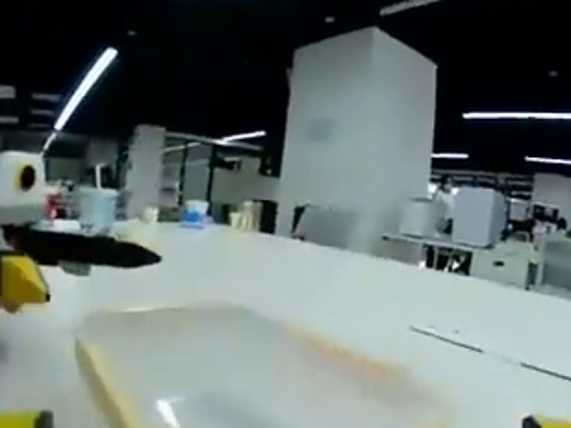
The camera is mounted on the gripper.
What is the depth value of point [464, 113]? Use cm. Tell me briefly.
Looks like 473 cm.
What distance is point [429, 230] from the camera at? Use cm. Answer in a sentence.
That's 274 cm.
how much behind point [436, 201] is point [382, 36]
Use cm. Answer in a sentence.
My estimate is 44 cm.
